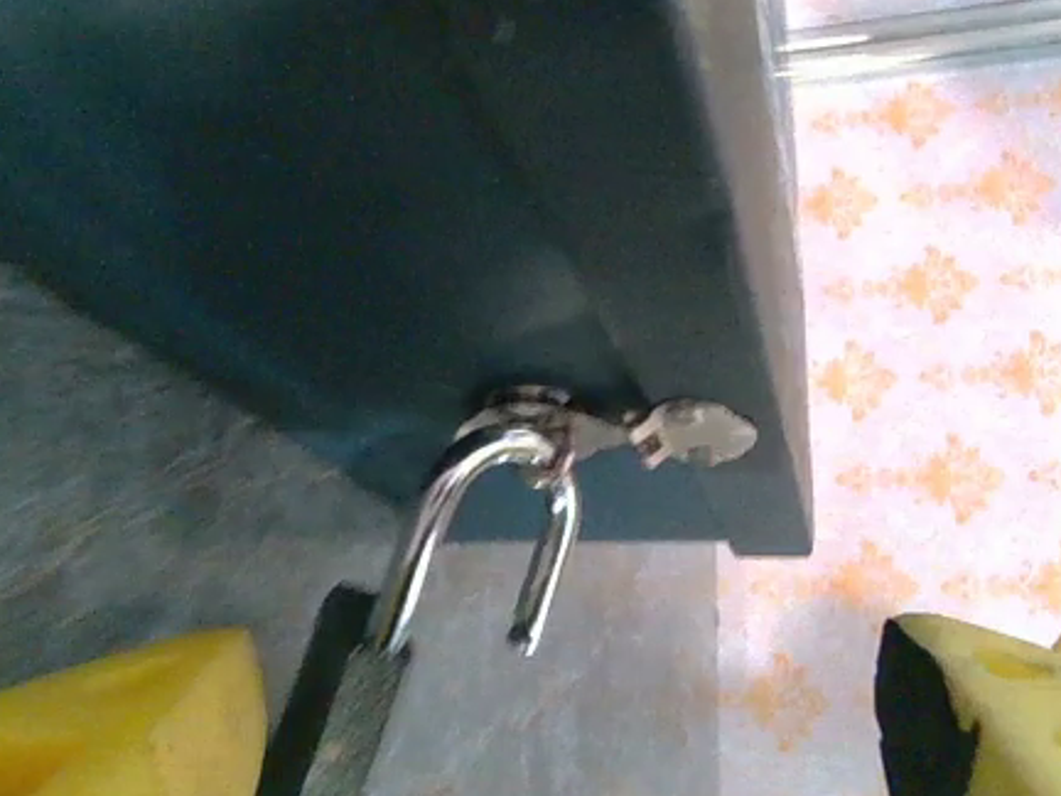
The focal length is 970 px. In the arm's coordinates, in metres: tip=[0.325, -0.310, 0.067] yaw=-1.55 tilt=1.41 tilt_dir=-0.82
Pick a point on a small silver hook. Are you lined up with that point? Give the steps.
Small silver hook: at (492, 445)
Going straight down, the gripper lands at: (96, 661)
Gap right in the image ≈ 0.018 m
Gap up in the image ≈ 0.025 m
Image right, in the arm's axes = (cos(yaw), sin(yaw)) = (cos(-1.55), sin(-1.55)) = (0.021, -1.000)
Image up, in the arm's axes = (-sin(yaw), cos(yaw)) = (1.000, 0.021)
Move = gap right * image right + gap up * image up = 0.018 * (0.021, -1.000) + 0.025 * (1.000, 0.021) = (0.025, -0.017) m
New position = tip + move = (0.325, -0.310) + (0.025, -0.017) = (0.350, -0.327) m
Distance to move = sqrt(0.025^2 + (-0.017)^2) = 0.030 m
Lined up (within 0.02 m)? 0.030 >= 0.02, so no
